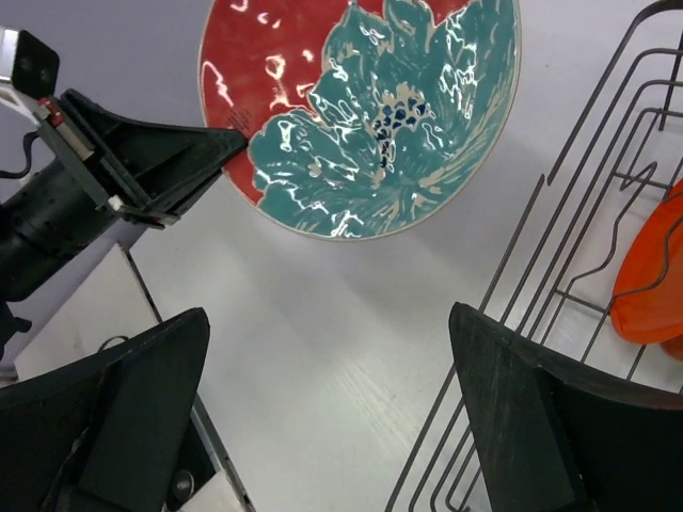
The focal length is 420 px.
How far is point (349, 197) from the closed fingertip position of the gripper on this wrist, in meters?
0.137

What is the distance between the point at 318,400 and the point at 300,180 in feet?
0.781

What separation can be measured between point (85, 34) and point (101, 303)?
0.359m

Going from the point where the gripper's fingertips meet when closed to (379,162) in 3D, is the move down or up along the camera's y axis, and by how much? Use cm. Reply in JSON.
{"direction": "up", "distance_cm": 7.9}

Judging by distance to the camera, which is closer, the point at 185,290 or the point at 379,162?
the point at 379,162

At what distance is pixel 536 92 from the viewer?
410 mm

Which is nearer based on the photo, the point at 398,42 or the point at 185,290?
the point at 398,42

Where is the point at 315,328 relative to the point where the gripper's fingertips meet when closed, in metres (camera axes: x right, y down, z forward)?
(-0.025, 0.054, 0.299)

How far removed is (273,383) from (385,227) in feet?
0.881

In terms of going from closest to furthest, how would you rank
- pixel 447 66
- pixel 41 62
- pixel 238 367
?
pixel 447 66
pixel 41 62
pixel 238 367

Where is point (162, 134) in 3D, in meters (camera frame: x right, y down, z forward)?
(-0.125, -0.086, 0.290)

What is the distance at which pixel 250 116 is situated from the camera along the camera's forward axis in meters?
0.300

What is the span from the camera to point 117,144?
0.933ft

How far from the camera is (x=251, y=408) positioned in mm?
458

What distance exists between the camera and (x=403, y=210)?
0.253m

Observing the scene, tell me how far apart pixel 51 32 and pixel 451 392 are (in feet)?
1.758

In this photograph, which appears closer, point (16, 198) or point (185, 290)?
point (16, 198)

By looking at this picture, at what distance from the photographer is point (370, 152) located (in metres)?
0.264

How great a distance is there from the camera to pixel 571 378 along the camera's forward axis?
8.1 cm

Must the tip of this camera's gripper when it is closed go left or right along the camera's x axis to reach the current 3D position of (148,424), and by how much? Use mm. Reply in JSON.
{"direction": "left", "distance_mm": 42}

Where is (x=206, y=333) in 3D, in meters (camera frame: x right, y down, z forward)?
(-0.048, 0.026, 0.147)

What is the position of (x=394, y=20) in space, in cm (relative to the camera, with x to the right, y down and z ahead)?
(3.0, -14.0, 24.6)

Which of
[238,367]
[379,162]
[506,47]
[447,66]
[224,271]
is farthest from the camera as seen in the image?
[224,271]

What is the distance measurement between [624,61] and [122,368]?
468mm

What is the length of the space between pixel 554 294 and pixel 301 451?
28.0 cm

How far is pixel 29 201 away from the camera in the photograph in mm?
276

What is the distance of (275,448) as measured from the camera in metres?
0.431
